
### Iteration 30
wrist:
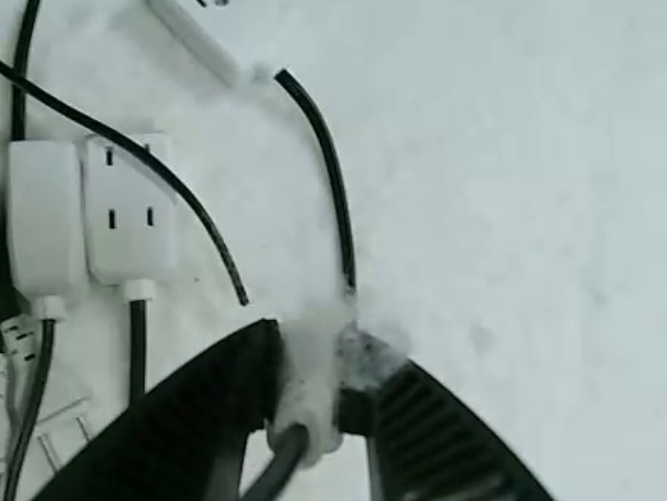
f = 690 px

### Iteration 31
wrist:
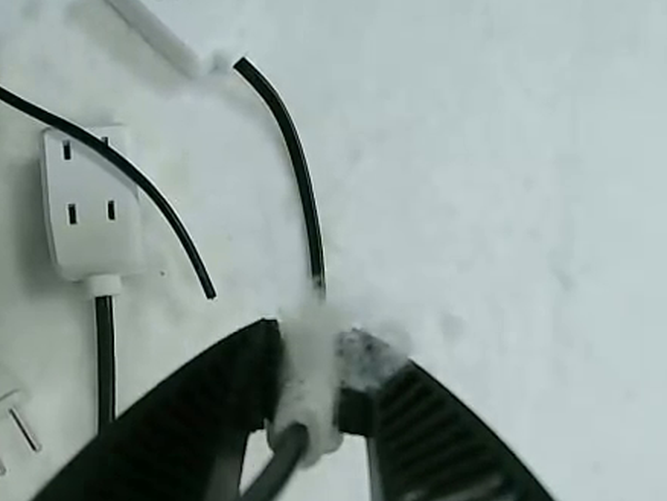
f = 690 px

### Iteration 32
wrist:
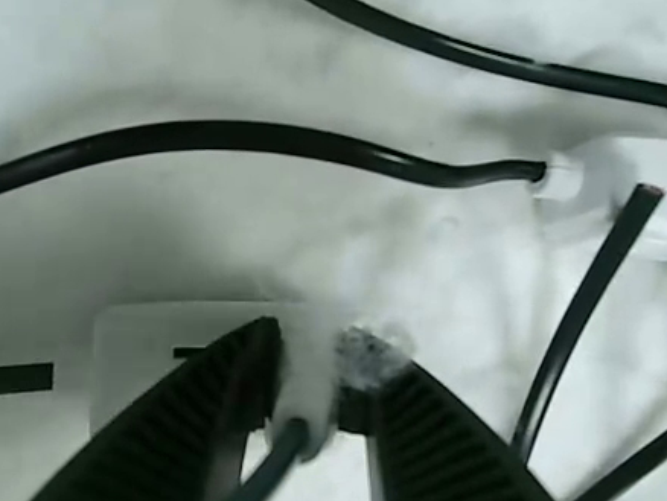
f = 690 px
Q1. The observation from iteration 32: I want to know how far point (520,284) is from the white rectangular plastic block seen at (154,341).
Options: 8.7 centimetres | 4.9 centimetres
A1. 8.7 centimetres

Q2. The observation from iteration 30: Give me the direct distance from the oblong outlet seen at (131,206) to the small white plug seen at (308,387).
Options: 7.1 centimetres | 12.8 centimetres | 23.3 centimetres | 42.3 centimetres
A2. 12.8 centimetres

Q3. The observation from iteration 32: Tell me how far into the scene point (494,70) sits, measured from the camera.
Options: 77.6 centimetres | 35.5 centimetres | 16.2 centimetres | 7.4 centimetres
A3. 16.2 centimetres

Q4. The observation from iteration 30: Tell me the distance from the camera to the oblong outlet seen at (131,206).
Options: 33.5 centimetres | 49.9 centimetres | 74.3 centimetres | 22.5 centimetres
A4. 22.5 centimetres

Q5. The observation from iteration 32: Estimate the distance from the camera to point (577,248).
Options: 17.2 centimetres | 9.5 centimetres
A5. 17.2 centimetres

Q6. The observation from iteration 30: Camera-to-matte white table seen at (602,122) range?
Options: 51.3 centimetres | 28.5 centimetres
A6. 28.5 centimetres

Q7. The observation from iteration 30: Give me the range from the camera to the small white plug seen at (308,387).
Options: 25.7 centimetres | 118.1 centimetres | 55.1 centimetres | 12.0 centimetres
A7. 12.0 centimetres

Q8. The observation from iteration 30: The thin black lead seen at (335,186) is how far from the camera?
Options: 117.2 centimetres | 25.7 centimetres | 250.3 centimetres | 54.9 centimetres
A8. 25.7 centimetres

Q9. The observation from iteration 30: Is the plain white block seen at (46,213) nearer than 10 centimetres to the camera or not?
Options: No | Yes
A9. No

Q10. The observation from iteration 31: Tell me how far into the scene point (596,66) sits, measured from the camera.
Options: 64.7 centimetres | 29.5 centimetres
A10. 29.5 centimetres

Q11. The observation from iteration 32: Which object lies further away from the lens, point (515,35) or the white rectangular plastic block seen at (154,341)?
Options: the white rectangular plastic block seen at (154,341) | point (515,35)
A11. point (515,35)

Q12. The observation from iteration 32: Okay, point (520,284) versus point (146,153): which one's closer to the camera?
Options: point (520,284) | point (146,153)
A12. point (146,153)

